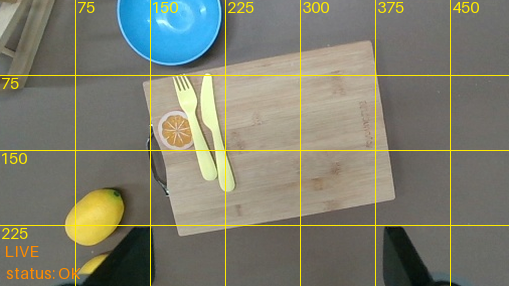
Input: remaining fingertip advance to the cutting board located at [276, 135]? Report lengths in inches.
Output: 15.6 inches
